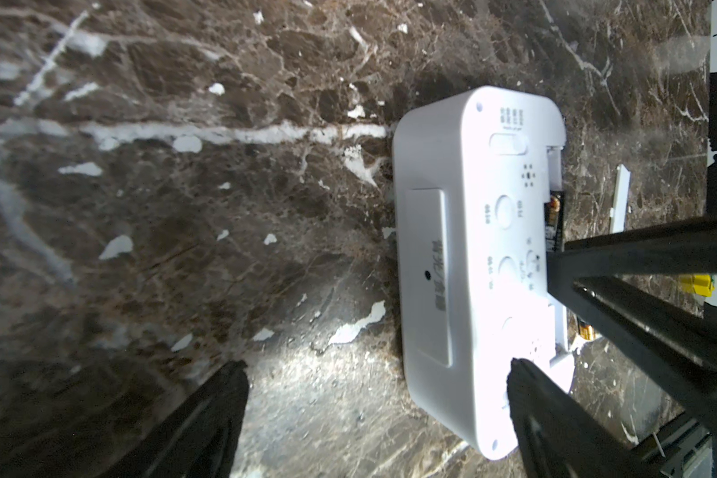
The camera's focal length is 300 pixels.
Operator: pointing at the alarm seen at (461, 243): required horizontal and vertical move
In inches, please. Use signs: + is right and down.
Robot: [1.3, -1.0]
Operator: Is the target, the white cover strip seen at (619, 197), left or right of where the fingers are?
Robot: right
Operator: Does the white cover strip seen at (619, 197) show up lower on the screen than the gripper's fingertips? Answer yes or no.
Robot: No
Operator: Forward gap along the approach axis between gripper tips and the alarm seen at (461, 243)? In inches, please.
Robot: 1.1
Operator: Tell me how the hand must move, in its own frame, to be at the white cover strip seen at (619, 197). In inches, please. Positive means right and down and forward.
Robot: [9.4, 1.5, 7.8]
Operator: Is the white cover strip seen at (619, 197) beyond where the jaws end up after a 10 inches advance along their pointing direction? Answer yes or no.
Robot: No
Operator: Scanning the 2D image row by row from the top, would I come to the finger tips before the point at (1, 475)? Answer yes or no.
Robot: Yes
